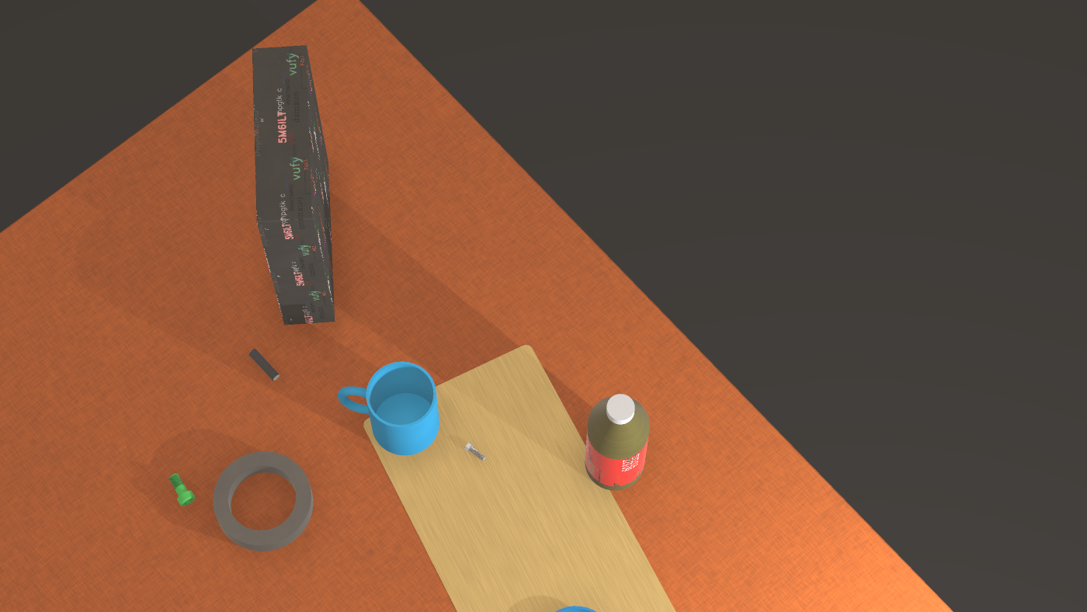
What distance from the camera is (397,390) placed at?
2.53 metres

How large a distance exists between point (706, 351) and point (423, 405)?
40.32 inches

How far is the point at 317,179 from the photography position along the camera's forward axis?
2.44 metres

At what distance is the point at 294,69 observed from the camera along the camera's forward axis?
2388 millimetres

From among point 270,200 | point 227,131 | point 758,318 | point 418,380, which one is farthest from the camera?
point 758,318

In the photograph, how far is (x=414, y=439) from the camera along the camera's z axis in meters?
2.48

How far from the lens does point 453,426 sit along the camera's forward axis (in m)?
2.54

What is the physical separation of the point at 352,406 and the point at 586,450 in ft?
0.90

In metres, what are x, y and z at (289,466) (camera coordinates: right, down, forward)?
(-0.287, 0.181, 2.490)

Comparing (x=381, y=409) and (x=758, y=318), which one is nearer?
(x=381, y=409)

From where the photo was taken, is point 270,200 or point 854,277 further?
point 854,277

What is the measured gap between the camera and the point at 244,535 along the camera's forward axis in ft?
8.07

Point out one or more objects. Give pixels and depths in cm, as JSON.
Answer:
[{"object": "battery", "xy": [264, 364], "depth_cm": 255.2}, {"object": "bolt", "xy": [182, 491], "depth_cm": 248.7}]

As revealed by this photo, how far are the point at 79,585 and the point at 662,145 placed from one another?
4.864 feet

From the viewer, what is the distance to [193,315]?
2.59 metres

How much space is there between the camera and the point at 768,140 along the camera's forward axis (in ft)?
11.90

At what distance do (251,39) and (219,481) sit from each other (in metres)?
1.38

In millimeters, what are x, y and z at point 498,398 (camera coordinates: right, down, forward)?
(-52, 107, 2549)
